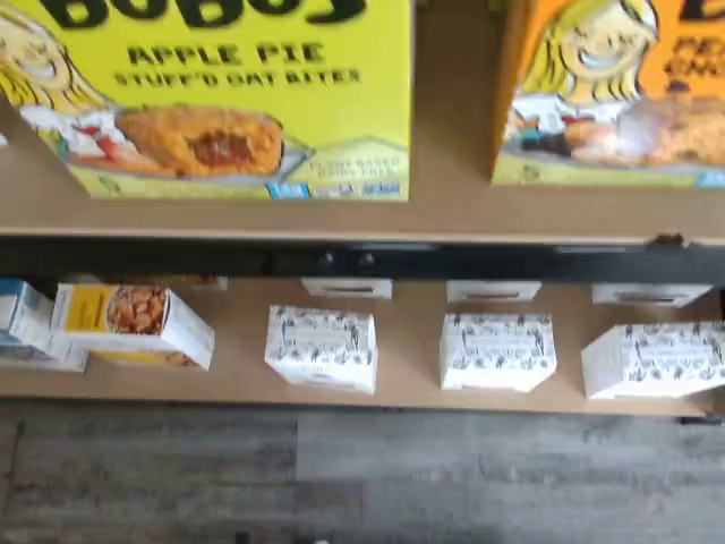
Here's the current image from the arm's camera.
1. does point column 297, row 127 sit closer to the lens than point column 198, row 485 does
Yep.
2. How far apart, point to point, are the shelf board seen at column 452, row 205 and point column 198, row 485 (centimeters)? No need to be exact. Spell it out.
Eighty centimetres.
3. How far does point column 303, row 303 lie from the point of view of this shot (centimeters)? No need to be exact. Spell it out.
One hundred one centimetres.
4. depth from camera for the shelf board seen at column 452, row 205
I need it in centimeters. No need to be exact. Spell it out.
Thirty-two centimetres.
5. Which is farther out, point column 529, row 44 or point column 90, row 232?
Point column 90, row 232.
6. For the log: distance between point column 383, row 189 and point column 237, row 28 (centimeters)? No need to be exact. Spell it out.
Eleven centimetres.
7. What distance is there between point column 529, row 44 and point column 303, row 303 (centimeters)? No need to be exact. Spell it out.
Eighty centimetres.
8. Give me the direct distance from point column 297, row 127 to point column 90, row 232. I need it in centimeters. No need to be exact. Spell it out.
Thirteen centimetres.
